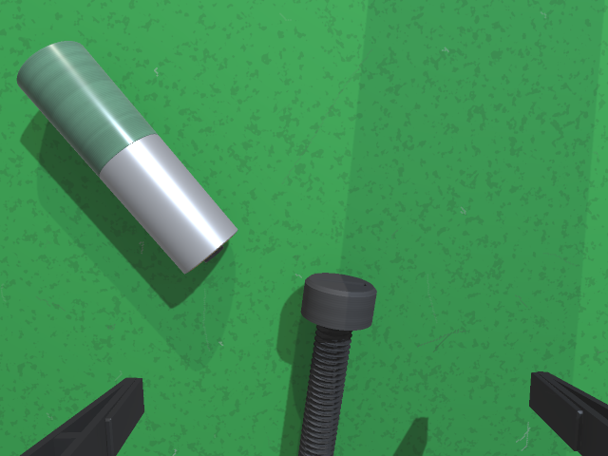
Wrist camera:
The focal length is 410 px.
I need to know which is nearer the camera, the battery at (125,153) or the spot at (368,275).
the battery at (125,153)

Can you measure the spot at (368,275) to the bolt at (331,351)? No need to be exact.
3 cm

which of the bolt at (331,351) and the spot at (516,453) does the camera see from farther away
the spot at (516,453)

What's the depth of the spot at (433,56) in this frame? No need to be exact.
13 cm

Tell me the distance between the spot at (415,409) and the battery at (125,153). No need to be exact.
13 cm

